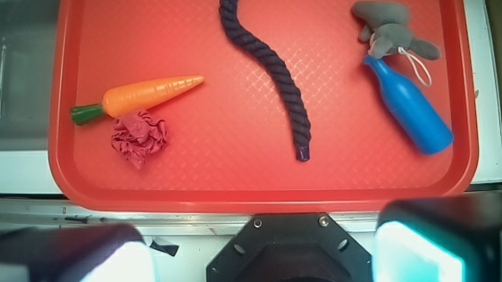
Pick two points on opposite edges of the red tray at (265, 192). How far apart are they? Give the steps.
Physical size ≈ 40.5 cm
Edge pixels: (54, 63), (470, 63)
Apparent size = 470 - 54 = 416 px
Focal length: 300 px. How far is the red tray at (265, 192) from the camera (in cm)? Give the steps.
Distance from the camera = focal length × physical size / apparent size = 300 × 40.5 / 416 = 29.2 cm
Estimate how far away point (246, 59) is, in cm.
28.8
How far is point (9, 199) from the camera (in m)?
0.277
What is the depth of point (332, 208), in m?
0.265
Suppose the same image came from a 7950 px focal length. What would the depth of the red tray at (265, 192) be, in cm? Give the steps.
Distance from the camera = focal length × physical size / apparent size = 7950 × 40.5 / 416 = 774.0 cm
